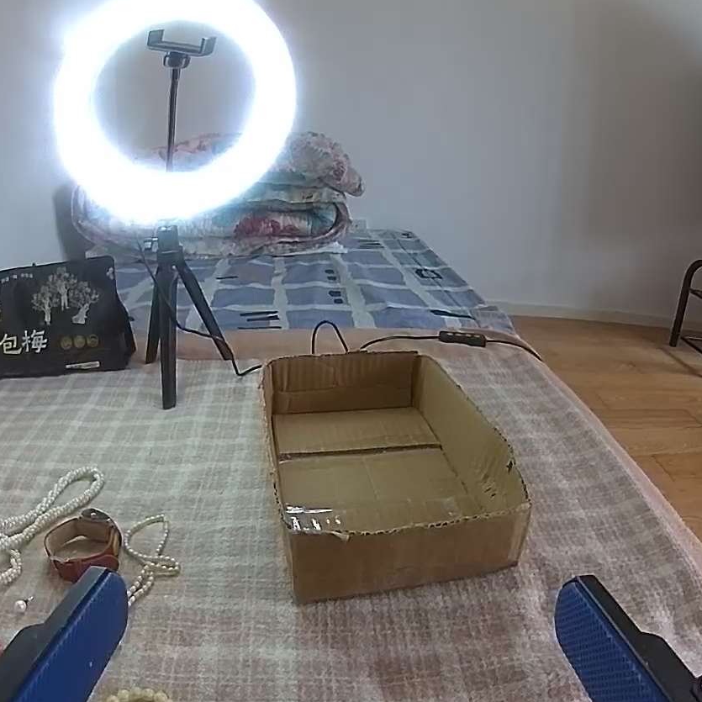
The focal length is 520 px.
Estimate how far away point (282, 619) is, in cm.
31.5
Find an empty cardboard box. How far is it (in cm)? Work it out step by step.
Pixel: (393, 476)
Endpoints: (275, 484), (511, 448)
Size in the image = sqrt((511 - 275)^2 + (484 - 448)^2) = 239 px
Physical size: about 19.4 cm
Distance = focal length * physical size / size in the image = 520 * 19.4 / 239 = 42.2 cm
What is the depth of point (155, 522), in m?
0.388
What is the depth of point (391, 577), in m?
0.320
